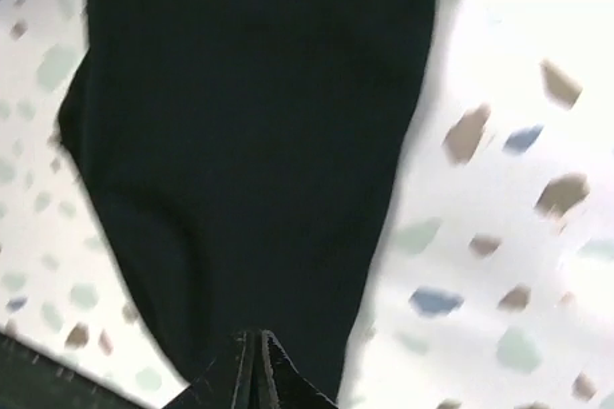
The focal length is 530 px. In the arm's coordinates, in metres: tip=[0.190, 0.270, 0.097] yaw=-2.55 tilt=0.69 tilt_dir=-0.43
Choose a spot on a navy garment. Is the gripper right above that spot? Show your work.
Navy garment: pixel (237, 110)
Where the gripper would land: (334, 264)
Error right in the image ≈ -0.043 m
Error up in the image ≈ 0.063 m
Image right, in the arm's axes = (cos(yaw), sin(yaw)) = (cos(-2.55), sin(-2.55)) = (-0.830, -0.558)
Image up, in the arm's axes = (-sin(yaw), cos(yaw)) = (0.558, -0.830)
Move = error right × image right + error up × image up = -0.043 × (-0.830, -0.558) + 0.063 × (0.558, -0.830) = (0.071, -0.028) m
Goal = tip + move = (0.190, 0.270) + (0.071, -0.028) = (0.261, 0.242) m
Length of the move = √(0.071² + (-0.028)²) = 0.076 m
Lined up (within 0.02 m)? 0.076 ≥ 0.02, so no
